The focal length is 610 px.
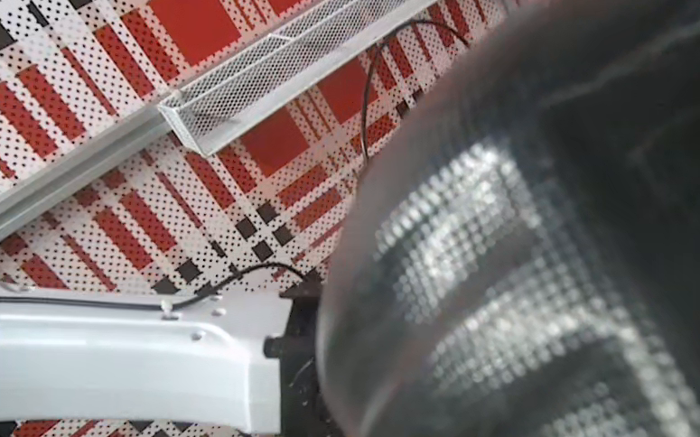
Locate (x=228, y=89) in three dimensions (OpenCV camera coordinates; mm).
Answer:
(-124, -131, 740)

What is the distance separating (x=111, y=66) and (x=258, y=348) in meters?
0.48

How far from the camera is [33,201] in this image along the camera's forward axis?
0.71 m

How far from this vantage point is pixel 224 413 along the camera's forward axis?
347 mm

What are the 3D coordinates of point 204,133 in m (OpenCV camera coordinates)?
(-0.142, -0.081, 0.706)

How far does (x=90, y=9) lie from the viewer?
0.71m

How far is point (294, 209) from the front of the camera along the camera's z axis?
830 millimetres

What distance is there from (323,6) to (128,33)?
214 mm

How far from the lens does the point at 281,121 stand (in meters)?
0.81

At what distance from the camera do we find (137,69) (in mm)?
735

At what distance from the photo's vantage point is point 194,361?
33.8cm

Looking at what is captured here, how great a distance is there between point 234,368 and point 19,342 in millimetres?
101

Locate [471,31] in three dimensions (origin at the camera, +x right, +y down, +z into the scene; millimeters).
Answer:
(185, -255, 896)

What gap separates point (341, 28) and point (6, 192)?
389 mm

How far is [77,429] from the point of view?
2.541 feet

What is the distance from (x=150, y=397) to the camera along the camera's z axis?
0.35 m
